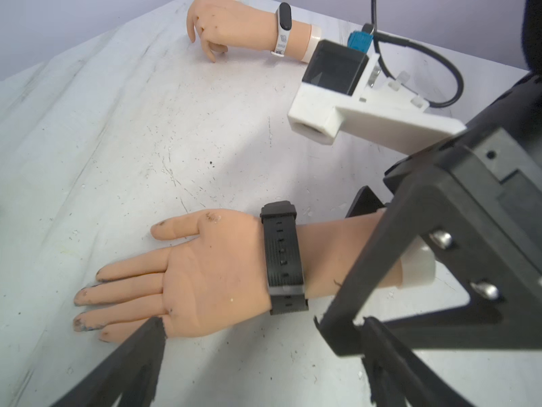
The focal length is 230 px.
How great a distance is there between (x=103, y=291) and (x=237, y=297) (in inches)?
4.44

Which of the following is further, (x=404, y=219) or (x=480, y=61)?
(x=480, y=61)

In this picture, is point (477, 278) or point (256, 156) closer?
point (477, 278)

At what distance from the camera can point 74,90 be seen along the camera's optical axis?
1.084 feet

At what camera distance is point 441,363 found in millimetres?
174

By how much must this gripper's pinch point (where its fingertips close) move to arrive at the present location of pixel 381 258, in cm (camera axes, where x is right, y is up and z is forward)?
(4.6, 2.9, -0.5)

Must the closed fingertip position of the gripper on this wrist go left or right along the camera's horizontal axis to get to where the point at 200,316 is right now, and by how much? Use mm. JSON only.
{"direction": "left", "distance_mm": 46}

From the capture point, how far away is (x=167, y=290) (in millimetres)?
166

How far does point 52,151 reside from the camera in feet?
0.880

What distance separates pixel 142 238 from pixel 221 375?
0.432ft

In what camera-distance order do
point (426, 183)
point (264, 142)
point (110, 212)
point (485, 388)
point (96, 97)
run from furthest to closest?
1. point (96, 97)
2. point (264, 142)
3. point (110, 212)
4. point (485, 388)
5. point (426, 183)

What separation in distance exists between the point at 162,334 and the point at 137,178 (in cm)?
20.6

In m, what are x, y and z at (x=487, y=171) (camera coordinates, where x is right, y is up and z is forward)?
(0.076, 0.011, 0.082)

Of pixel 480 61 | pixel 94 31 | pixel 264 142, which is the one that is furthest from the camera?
pixel 94 31

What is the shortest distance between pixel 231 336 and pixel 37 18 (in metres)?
0.549

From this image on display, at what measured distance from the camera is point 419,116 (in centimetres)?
10.7

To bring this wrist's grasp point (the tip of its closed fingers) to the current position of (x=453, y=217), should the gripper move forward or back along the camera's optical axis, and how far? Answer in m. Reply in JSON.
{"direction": "back", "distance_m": 0.018}

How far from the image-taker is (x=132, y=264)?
186mm

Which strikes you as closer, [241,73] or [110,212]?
[110,212]

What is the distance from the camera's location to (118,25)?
18.03 inches

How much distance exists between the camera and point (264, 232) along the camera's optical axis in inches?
6.38

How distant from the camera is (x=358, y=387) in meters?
0.165

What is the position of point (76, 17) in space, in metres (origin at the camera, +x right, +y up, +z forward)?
(-0.353, 0.315, 0.399)

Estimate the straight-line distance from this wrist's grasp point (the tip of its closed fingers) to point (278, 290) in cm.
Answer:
5.0

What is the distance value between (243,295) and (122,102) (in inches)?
12.60

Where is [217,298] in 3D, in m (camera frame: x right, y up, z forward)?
(-0.037, -0.061, 0.155)

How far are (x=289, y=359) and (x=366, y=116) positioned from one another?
163 mm
